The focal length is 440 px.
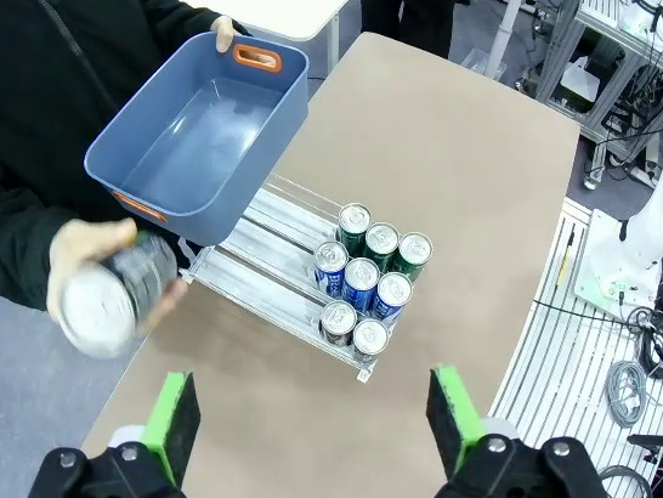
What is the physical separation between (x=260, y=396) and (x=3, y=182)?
53.2 centimetres

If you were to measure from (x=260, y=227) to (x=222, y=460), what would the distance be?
16.84 inches

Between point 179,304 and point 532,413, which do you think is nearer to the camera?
point 179,304

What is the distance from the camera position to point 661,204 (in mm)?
640

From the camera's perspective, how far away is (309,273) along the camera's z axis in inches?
30.46

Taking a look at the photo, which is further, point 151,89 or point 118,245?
point 151,89

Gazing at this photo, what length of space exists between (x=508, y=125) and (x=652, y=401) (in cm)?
74.9

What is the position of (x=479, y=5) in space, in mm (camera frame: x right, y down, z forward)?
(967, -1559, 2400)

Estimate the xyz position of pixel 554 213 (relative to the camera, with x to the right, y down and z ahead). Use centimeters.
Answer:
(46.9, -7.3, 83.4)

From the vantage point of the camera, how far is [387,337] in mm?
614

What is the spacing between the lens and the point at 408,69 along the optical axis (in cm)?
96.8

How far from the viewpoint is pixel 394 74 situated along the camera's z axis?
0.961 m

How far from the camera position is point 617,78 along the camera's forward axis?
4.870 feet

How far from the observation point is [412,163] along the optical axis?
870mm

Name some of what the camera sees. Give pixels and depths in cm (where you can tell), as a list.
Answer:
- dark grey can (107, 299)
- eight cans (367, 279): 63.0 cm
- dispenser (258, 265): 78.4 cm
- bin (197, 136): 58.3 cm

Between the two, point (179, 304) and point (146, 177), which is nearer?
point (146, 177)

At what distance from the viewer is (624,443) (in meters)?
0.772

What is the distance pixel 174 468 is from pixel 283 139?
0.475 meters
